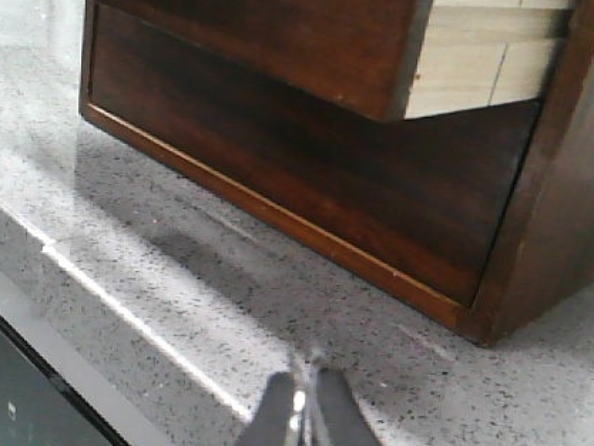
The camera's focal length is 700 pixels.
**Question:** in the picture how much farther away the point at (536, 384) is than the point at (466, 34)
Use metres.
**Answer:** 0.082

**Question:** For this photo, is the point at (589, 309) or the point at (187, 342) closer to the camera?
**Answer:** point at (187, 342)

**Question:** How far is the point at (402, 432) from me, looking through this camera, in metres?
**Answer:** 0.256

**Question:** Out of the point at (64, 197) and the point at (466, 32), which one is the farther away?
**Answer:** point at (64, 197)

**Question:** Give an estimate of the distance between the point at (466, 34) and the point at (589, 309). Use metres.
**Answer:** 0.218

